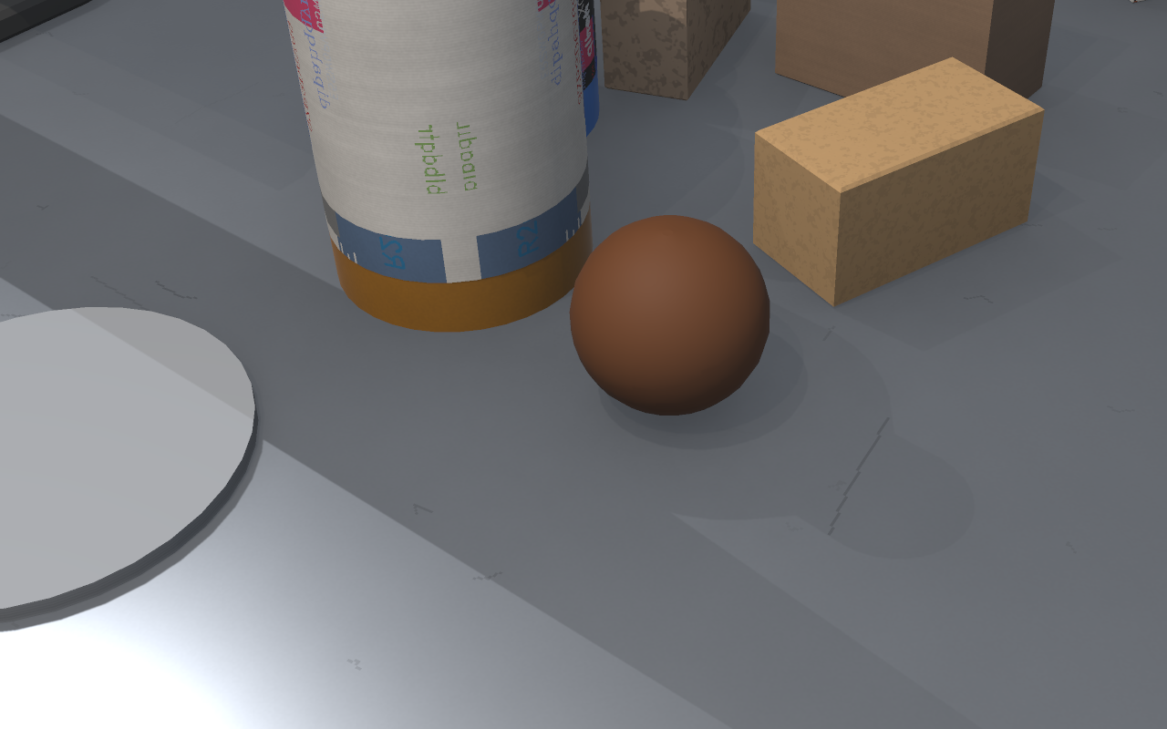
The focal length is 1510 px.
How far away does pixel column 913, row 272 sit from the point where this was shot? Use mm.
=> 376
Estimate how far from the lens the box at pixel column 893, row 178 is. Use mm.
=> 352
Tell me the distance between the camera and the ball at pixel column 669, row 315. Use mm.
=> 311
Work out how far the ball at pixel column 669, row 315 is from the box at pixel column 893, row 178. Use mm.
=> 76
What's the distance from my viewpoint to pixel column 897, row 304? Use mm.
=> 367
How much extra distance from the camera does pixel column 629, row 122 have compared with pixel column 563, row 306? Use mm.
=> 66
